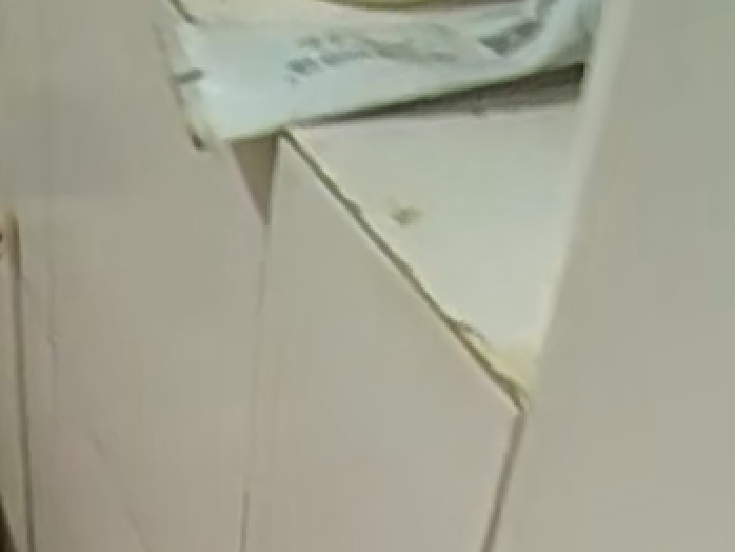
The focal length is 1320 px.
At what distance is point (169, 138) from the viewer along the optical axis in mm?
757

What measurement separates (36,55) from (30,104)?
41mm

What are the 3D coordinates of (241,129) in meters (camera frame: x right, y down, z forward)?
(-0.035, -0.040, 0.363)

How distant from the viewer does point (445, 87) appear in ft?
1.244

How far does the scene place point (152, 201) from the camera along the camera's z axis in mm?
793

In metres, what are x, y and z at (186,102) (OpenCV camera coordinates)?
(-0.050, -0.048, 0.364)

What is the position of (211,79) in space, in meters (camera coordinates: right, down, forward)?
(-0.044, -0.055, 0.369)

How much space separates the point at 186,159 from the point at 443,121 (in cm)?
41.6

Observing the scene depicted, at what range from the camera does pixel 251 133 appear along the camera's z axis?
363mm

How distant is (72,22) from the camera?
2.290 feet

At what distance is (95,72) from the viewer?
72.6 cm

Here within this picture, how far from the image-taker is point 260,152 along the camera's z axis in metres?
0.369

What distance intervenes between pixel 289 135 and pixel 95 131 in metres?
0.430

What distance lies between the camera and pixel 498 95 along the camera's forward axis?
0.379 m

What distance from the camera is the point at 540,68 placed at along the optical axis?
382mm
